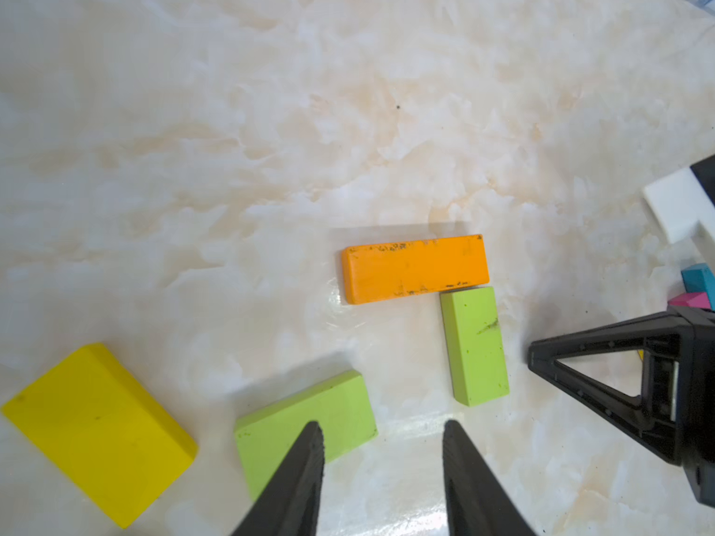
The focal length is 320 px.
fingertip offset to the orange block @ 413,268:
2 centimetres right, 1 centimetre up, 9 centimetres forward.
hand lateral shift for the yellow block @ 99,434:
11 centimetres left.
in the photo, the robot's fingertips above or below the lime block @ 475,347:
Below.
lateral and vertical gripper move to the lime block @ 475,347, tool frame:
It's 5 centimetres right and 3 centimetres down in the gripper's frame.
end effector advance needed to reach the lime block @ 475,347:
8 centimetres.
